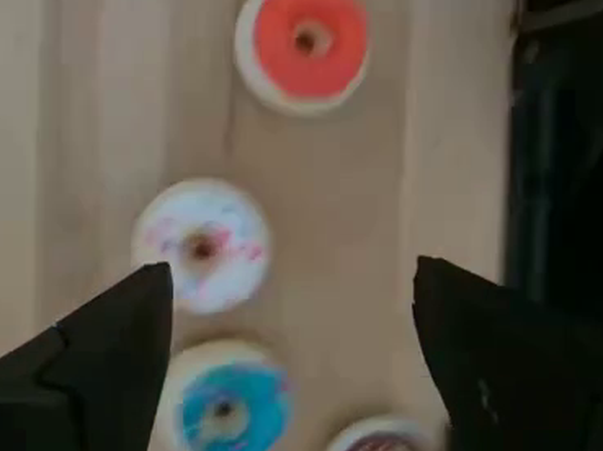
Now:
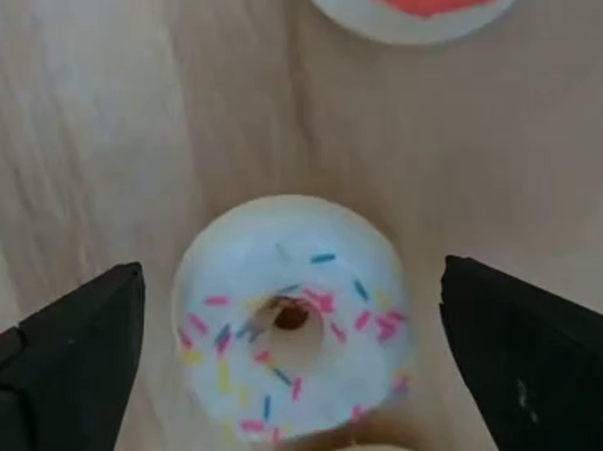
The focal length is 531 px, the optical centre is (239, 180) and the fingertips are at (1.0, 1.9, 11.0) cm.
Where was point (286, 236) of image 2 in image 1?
[209, 199]
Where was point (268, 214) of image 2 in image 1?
[202, 186]
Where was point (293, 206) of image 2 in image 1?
[215, 184]
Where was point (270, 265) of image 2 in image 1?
[198, 208]
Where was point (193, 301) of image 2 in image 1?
[151, 222]
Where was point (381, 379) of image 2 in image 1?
[245, 284]
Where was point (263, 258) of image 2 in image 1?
[195, 208]
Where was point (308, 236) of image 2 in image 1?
[221, 200]
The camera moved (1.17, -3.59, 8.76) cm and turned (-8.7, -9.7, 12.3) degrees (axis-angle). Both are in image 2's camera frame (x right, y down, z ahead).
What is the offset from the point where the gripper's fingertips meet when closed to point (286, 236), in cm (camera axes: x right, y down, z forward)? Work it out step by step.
Match in image 1: (209, 199)
Lens distortion: small
Without the rotation = (209, 199) rotated by (8.7, 9.7, -12.3) degrees = (295, 115)
Disparity in y = 115 − 236 = -121 px
Pixels from centre = 115 − 180 = -65 px
Depth = (focal length × move down − pixels from centre × move ahead) ÷ disparity = (531 × (-3.59) − (-65) × 8.76) ÷ (-121) = (-1906.29 − (-569.4)) ÷ (-121) = -1336.89 ÷ (-121) = 11.0 cm
Right of the camera = (x − centre x) × depth ÷ focal length = (286 − 239) × 11.0 ÷ 531 = 1.0 cm
Down from the camera = (y − centre y) × depth ÷ focal length = (236 − 180) × 11.0 ÷ 531 = 1.2 cm
From the fingertips = (right, down, depth) − fingertips = (1.0, 1.2, 11.0) − (1.0, 1.9, 11.0) = (0.0, -0.7, 0.0) cm
Would the fingertips close on that exact spot? yes
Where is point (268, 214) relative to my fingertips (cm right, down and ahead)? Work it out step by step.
Match in image 1: (202, 186)
Lens distortion: small
Without the rotation = (202, 186) rotated by (8.7, 9.7, -12.3) degrees = (285, 103)
Disparity in y = 103 − 214 = -111 px
Pixels from centre = 103 − 180 = -77 px
Depth = (focal length × move down − pixels from centre × move ahead) ÷ disparity = (531 × (-3.59) − (-77) × 8.76) ÷ (-111) = (-1906.29 − (-674.52)) ÷ (-111) = -1231.77 ÷ (-111) = 11.1 cm
Right of the camera = (x − centre x) × depth ÷ focal length = (268 − 239) × 11.1 ÷ 531 = 0.6 cm
Down from the camera = (y − centre y) × depth ÷ focal length = (214 − 180) × 11.1 ÷ 531 = 0.7 cm
From the fingertips = (right, down, depth) − fingertips = (0.6, 0.7, 11.1) − (1.0, 1.9, 11.0) = (-0.4, -1.2, 0.1) cm
Would the fingertips close on that exact spot? maybe
